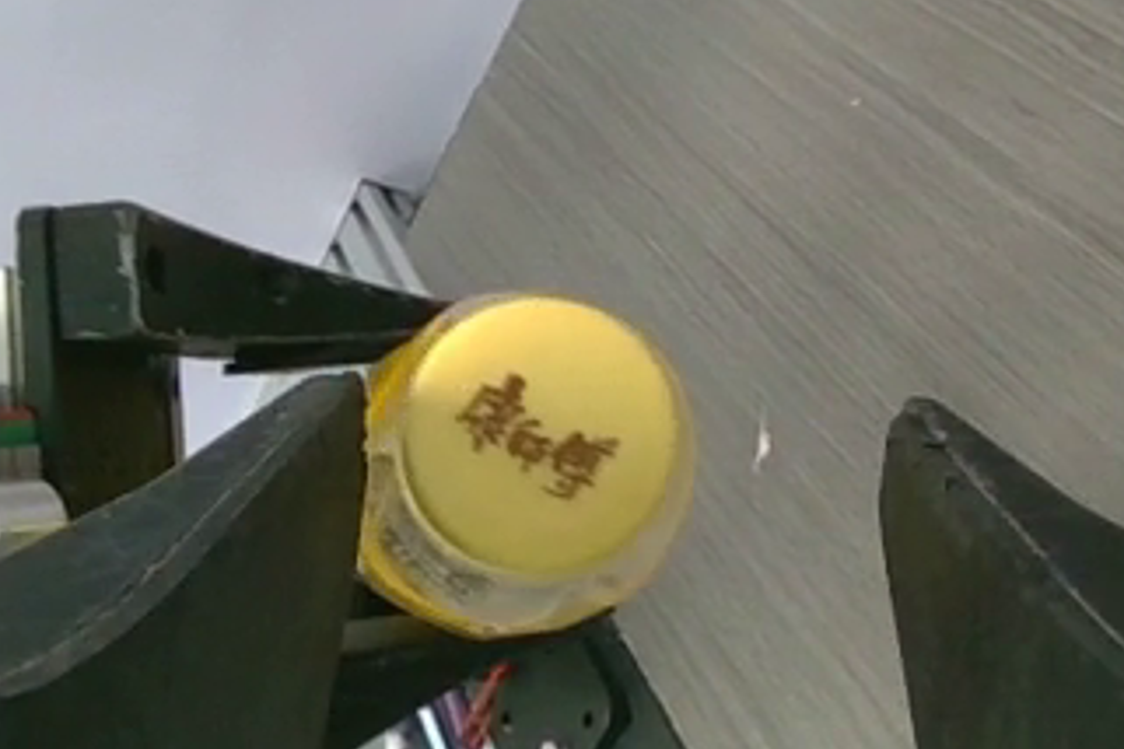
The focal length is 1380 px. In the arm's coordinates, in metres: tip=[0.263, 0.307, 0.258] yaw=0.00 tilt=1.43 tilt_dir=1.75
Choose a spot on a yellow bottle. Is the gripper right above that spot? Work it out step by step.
Yellow bottle: pixel (533, 425)
Spot straight below the gripper: (616, 416)
Offset right in the image ~ -0.001 m
Offset up in the image ~ -0.003 m
Image right, in the arm's axes = (cos(yaw), sin(yaw)) = (cos(0.00), sin(0.00)) = (1.000, 0.000)
Image up, in the arm's axes = (-sin(yaw), cos(yaw)) = (0.000, 1.000)
Move = offset right * image right + offset up * image up = -0.001 * (1.000, 0.000) + (-0.003) * (0.000, 1.000) = (-0.001, -0.003) m
Target = tip + move = (0.263, 0.307) + (-0.001, -0.003) = (0.262, 0.304) m
Length of the move = sqrt((-0.001)**2 + (-0.003)**2) = 0.003 m
Lined up (within 0.02 m)? 0.003 < 0.02, so yes
